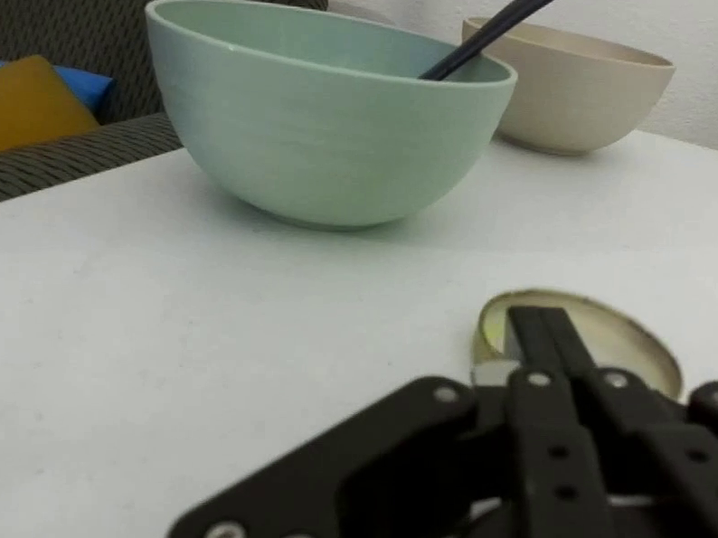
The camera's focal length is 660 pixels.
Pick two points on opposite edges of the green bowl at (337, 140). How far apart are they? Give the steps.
Physical size: about 12.1 cm
Edges: (158, 85), (480, 153)
Size in the image = sqrt((480 - 158)^2 + (153 - 85)^2) = 329 px
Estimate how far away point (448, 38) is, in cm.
84.9
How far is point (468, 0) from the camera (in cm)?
82.7
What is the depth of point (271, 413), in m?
0.17
